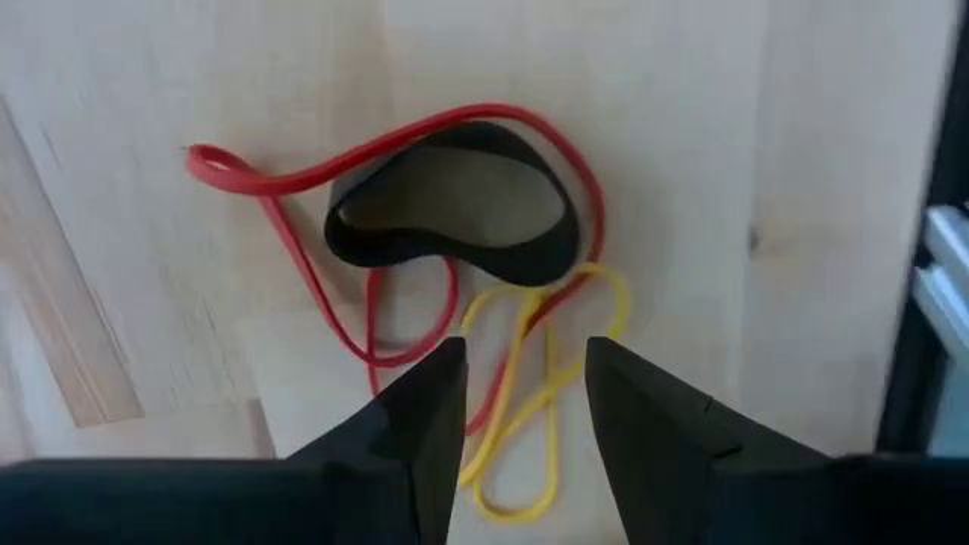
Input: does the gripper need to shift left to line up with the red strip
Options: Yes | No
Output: Yes
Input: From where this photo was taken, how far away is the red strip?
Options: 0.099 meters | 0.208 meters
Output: 0.099 meters
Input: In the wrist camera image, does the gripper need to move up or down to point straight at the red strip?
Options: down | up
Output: up
